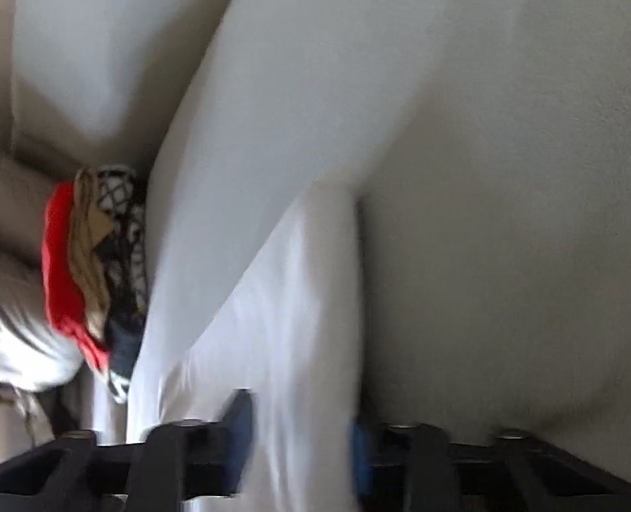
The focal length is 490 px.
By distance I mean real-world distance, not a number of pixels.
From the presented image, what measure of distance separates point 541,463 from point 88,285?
0.522m

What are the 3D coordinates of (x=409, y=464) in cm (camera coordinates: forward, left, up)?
(7.7, -1.6, -3.5)

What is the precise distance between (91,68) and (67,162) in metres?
0.222

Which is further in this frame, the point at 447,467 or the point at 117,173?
the point at 117,173

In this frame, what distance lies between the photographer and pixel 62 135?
58.9cm

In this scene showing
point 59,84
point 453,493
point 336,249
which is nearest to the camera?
point 453,493

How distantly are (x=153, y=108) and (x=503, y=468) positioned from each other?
1.714 feet

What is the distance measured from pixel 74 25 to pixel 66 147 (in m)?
0.228

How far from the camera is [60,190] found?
23.30 inches

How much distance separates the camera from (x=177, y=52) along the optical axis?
17.08 inches

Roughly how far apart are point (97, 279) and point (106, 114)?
0.640 feet

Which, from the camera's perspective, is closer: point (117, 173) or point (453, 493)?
point (453, 493)

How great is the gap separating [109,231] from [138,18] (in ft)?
0.850

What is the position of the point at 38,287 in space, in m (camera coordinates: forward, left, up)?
(0.744, 0.472, -0.045)

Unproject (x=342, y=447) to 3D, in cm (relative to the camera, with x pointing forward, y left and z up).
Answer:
(10.5, -0.6, -4.3)

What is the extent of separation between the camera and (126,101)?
505mm

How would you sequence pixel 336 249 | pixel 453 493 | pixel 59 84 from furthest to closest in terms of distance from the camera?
pixel 59 84, pixel 336 249, pixel 453 493

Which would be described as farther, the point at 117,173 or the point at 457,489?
the point at 117,173

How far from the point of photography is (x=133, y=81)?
18.77 inches

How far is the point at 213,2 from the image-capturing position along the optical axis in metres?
0.380

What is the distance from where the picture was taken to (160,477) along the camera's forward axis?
71 mm

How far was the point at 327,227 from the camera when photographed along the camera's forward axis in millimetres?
138

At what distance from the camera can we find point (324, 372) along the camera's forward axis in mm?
124
